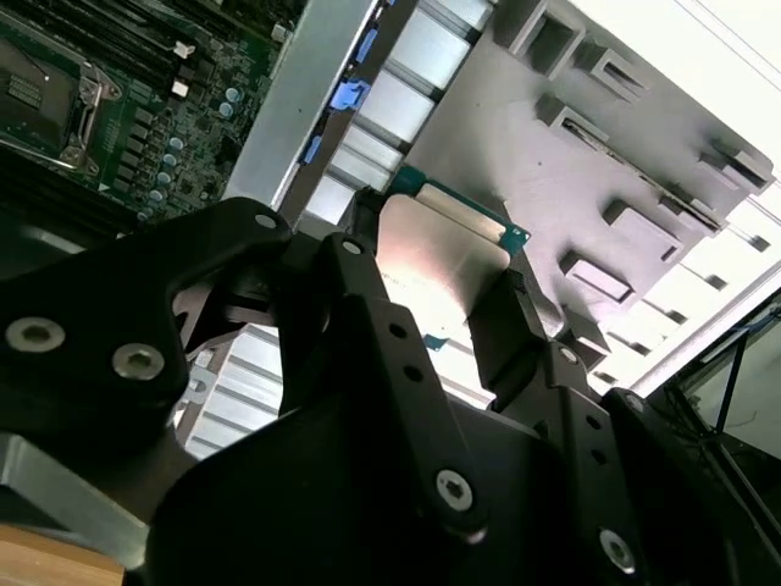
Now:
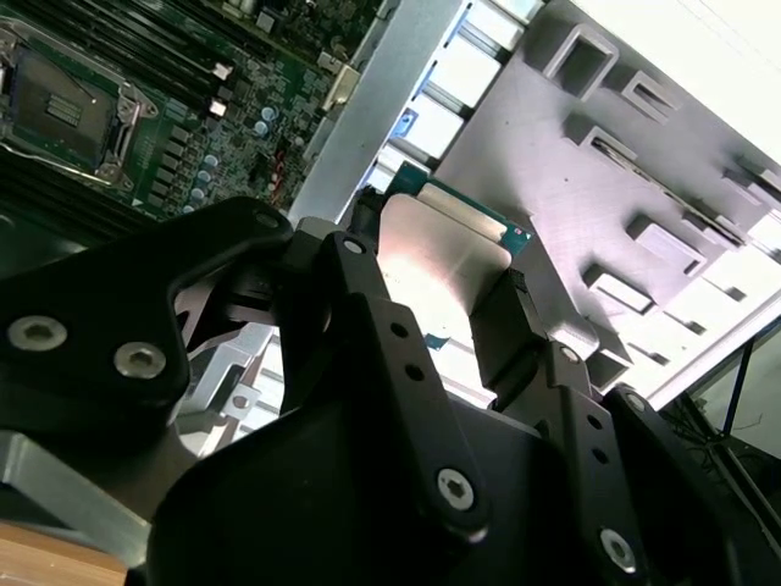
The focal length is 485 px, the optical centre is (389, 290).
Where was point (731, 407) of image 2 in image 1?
[724, 403]
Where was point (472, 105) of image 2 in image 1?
[443, 87]
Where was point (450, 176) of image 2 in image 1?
[423, 161]
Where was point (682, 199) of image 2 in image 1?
[658, 183]
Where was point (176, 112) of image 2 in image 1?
[140, 94]
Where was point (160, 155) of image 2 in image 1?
[125, 138]
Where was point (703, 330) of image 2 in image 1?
[684, 319]
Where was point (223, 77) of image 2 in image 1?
[184, 56]
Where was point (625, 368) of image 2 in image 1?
[603, 356]
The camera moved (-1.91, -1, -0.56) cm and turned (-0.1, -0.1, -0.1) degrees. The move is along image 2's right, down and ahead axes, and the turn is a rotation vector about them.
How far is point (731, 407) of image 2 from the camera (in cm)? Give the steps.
Match in image 1: (724, 403)
Lens distortion: small
With the camera's turn undone = (724, 403) rotated by (0.1, 0.1, 0.1) degrees = (725, 403)
Parallax in x = 725 - 731 = -6 px, too small to triangulate
Depth by eye: about 114.1 cm
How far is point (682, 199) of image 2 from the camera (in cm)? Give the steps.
Match in image 1: (658, 183)
Lens distortion: small
With the camera's turn undone = (658, 183) rotated by (0.1, 0.1, 0.1) degrees = (659, 182)
Parallax in x = 659 - 682 = -23 px
Pixels from centre = 659 - 389 = 270 px
Depth = (focal length * move right - pixels from centre * move ahead) / parallax = (485 * (-1.91) - 270 * (-0.56)) / (-23) = (-926.35 - (-151.2)) / (-23) = -775.15 / (-23) = 33.7 cm
